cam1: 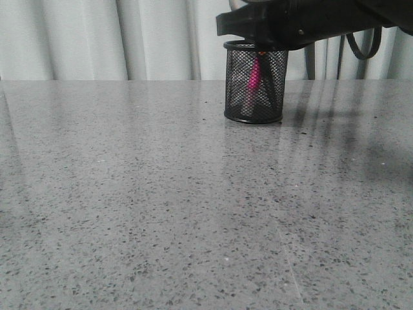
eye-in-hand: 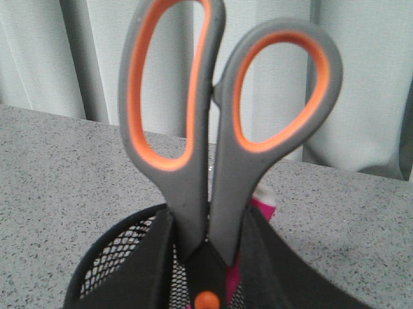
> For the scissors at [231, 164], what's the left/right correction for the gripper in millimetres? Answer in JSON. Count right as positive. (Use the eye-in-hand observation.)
{"right_mm": 6}
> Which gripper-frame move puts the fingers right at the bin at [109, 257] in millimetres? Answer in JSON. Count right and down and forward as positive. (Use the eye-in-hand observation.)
{"right_mm": -44, "down_mm": 24, "forward_mm": 16}
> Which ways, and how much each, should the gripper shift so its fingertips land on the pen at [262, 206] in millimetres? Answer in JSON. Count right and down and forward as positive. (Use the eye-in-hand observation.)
{"right_mm": 20, "down_mm": -8, "forward_mm": 6}
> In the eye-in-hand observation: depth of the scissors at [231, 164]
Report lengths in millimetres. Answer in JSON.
{"result_mm": 98}
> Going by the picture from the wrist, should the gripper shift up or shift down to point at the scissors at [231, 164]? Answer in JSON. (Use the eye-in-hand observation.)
{"result": "up"}
